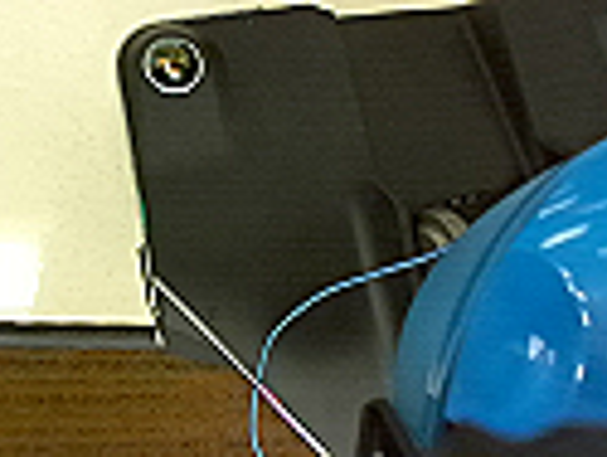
[INFO] nearer of pixel (439, 342) and pixel (424, 240): pixel (439, 342)
[INFO] nearer of pixel (60, 133) and pixel (313, 405): pixel (313, 405)
[INFO] nearer of pixel (546, 269) and pixel (590, 85): pixel (546, 269)
[INFO] pixel (337, 172) observed depth (inches): 16.6
